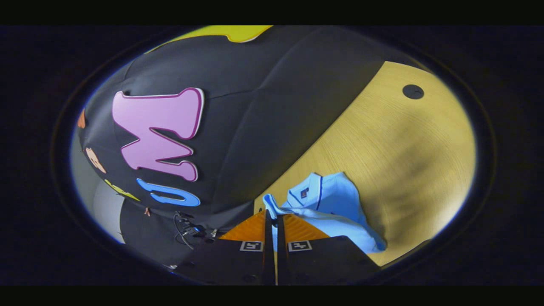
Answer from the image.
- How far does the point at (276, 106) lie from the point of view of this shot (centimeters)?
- Approx. 29.0 centimeters
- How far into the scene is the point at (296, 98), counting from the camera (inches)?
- Approx. 11.1 inches
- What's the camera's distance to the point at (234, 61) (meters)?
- Approx. 0.180 meters
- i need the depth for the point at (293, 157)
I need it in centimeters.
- Approx. 49.0 centimeters
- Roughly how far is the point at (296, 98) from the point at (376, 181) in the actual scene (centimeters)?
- Approx. 25.8 centimeters
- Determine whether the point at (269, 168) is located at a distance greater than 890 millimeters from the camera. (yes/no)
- No
